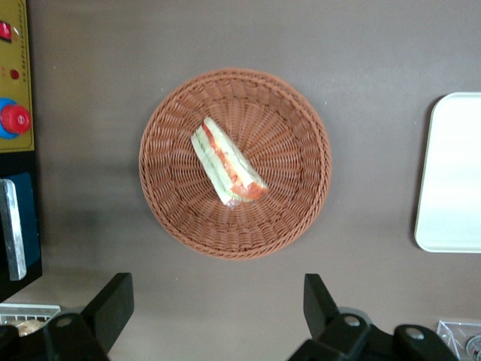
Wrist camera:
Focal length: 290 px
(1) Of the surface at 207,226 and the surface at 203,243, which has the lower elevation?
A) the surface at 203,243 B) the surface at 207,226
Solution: B
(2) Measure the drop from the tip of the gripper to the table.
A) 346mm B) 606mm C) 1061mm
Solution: A
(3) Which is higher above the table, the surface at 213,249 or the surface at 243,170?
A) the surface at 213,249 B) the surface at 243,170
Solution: B
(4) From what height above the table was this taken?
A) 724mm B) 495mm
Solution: B
